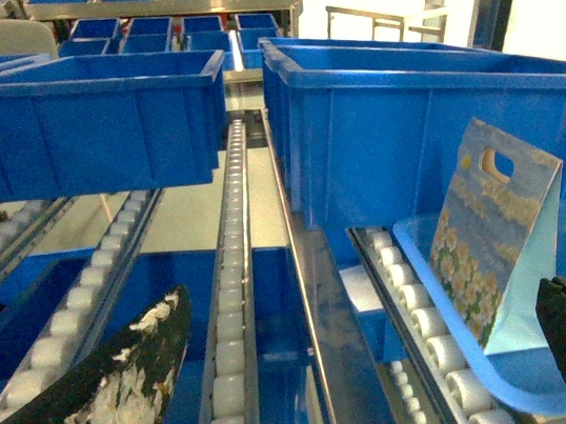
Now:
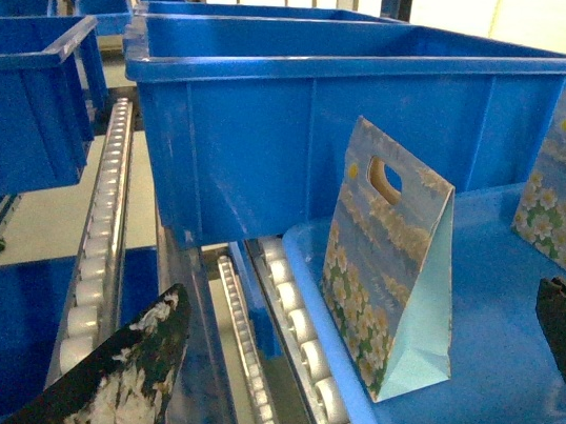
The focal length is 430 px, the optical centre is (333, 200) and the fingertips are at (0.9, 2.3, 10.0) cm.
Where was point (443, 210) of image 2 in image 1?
[552, 182]
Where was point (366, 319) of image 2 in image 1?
[475, 285]
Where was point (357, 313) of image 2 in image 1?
[465, 282]
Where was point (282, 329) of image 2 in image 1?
[394, 300]
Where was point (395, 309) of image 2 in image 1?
[505, 269]
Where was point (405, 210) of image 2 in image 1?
[516, 186]
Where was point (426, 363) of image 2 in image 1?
[528, 329]
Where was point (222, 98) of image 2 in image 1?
[355, 103]
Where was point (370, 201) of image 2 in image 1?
[483, 184]
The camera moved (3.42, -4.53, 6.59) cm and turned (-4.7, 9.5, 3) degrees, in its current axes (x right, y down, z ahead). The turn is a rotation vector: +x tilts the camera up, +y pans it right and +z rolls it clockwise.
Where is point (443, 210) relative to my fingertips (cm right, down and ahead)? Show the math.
Same point in image 1: (552, 182)
Lens distortion: small
Without the rotation = (552, 182) rotated by (4.7, -9.5, -3) degrees = (468, 140)
Shift in y = 140 − 210 = -70 px
Pixels from centre = 140 − 200 = -60 px
Depth = (focal length × move down − pixels from centre × move ahead) ÷ shift = (430 × (-4.53) − (-60) × 6.59) ÷ (-70) = (-1947.9 − (-395.4)) ÷ (-70) = -1552.5 ÷ (-70) = 22.2 cm
Right of the camera = (x − centre x) × depth ÷ focal length = (443 − 333) × 22.2 ÷ 430 = 5.7 cm
Down from the camera = (y − centre y) × depth ÷ focal length = (210 − 200) × 22.2 ÷ 430 = 0.5 cm
From the fingertips = (right, down, depth) − fingertips = (5.7, 0.5, 22.2) − (0.9, 2.3, 10.0) = (4.8, -1.8, 12.2) cm
Would the fingertips close on that exact spot? no
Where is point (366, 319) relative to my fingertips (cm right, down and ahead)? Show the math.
Same point in image 1: (475, 285)
Lens distortion: small
Without the rotation = (475, 285) rotated by (4.7, -9.5, -3) degrees = (401, 241)
Shift in y = 241 − 319 = -78 px
Pixels from centre = 241 − 200 = 41 px
Depth = (focal length × move down − pixels from centre × move ahead) ÷ shift = (430 × (-4.53) − 41 × 6.59) ÷ (-78) = (-1947.9 − 270.19) ÷ (-78) = -2218.09 ÷ (-78) = 28.4 cm
Right of the camera = (x − centre x) × depth ÷ focal length = (366 − 333) × 28.4 ÷ 430 = 2.2 cm
Down from the camera = (y − centre y) × depth ÷ focal length = (319 − 200) × 28.4 ÷ 430 = 7.9 cm
From the fingertips = (right, down, depth) − fingertips = (2.2, 7.9, 28.4) − (0.9, 2.3, 10.0) = (1.3, 5.6, 18.4) cm
Would the fingertips close on that exact spot? no
